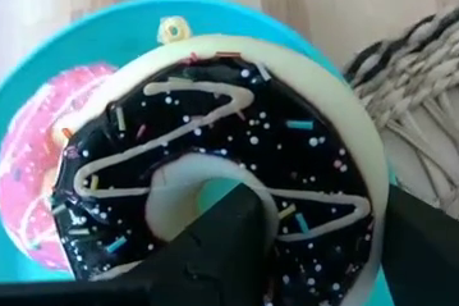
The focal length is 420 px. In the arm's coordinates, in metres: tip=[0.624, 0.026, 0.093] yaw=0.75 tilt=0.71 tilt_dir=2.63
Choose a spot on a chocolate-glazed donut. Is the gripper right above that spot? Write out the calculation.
Chocolate-glazed donut: pixel (219, 136)
Spot straight below the gripper: (324, 198)
Error right in the image ≈ -0.016 m
Error up in the image ≈ 0.009 m
Image right, in the arm's axes = (cos(yaw), sin(yaw)) = (cos(0.75), sin(0.75)) = (0.732, 0.682)
Image up, in the arm's axes = (-sin(yaw), cos(yaw)) = (-0.682, 0.732)
Move = error right · image right + error up · image up = -0.016 · (0.732, 0.682) + 0.009 · (-0.682, 0.732) = (-0.018, -0.004) m
New position = tip + move = (0.624, 0.026) + (-0.018, -0.004) = (0.606, 0.022) m
Length of the move = √((-0.018)² + (-0.004)²) = 0.018 m
Lined up (within 0.02 m)? 0.018 < 0.02, so yes
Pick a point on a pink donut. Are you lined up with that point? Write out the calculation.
Pink donut: pixel (27, 168)
Spot straight below the gripper: (324, 198)
Error right in the image ≈ -0.120 m
Error up in the image ≈ 0.018 m
Image right, in the arm's axes = (cos(yaw), sin(yaw)) = (cos(0.75), sin(0.75)) = (0.732, 0.682)
Image up, in the arm's axes = (-sin(yaw), cos(yaw)) = (-0.682, 0.732)
Move = error right · image right + error up · image up = -0.120 · (0.732, 0.682) + 0.018 · (-0.682, 0.732) = (-0.100, -0.069) m
New position = tip + move = (0.624, 0.026) + (-0.100, -0.069) = (0.524, -0.043) m
Length of the move = √((-0.100)² + (-0.069)²) = 0.121 m
Lined up (within 0.02 m)? 0.121 ≥ 0.02, so no
